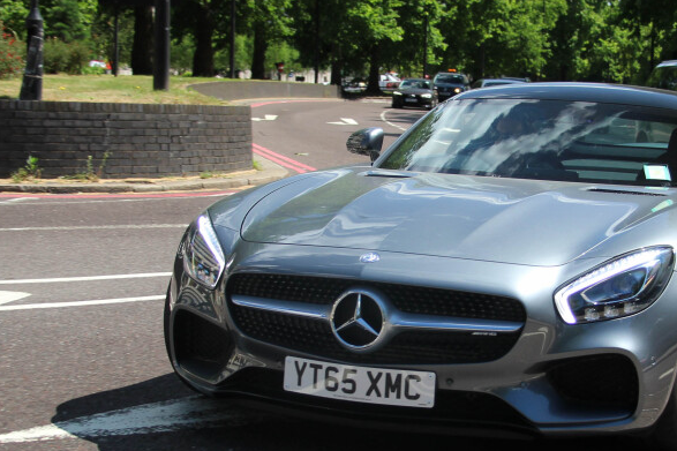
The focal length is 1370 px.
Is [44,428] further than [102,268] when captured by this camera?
No

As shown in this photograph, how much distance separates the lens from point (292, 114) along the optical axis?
4638 centimetres

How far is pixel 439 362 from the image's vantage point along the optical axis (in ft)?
15.2

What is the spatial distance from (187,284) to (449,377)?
1.22m

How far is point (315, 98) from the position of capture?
73.5 metres

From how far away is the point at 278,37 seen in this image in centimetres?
7541

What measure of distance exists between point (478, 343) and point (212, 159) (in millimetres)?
15000

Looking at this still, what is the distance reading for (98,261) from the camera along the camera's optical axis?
10.6m

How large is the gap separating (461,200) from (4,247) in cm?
661

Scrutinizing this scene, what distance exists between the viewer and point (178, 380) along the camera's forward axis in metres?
6.32

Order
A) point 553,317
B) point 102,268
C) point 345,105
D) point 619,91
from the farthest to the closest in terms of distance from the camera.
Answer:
point 345,105
point 102,268
point 619,91
point 553,317

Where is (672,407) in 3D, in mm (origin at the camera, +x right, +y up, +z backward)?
(1219, -664, -4892)

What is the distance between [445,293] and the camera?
4683mm

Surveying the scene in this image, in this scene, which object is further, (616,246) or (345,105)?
(345,105)

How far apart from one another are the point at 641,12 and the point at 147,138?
39269mm

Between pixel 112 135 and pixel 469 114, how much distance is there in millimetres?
11875

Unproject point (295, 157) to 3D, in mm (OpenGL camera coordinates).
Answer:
(-772, 1240, -25213)

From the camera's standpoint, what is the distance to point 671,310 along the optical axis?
4832mm

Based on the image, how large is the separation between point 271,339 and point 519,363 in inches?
35.6

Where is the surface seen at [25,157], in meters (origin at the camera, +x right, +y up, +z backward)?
(-3.85, 0.83, -17.25)

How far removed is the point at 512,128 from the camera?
6412mm

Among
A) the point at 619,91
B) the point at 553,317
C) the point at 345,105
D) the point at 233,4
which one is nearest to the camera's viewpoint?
the point at 553,317

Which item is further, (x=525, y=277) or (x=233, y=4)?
(x=233, y=4)
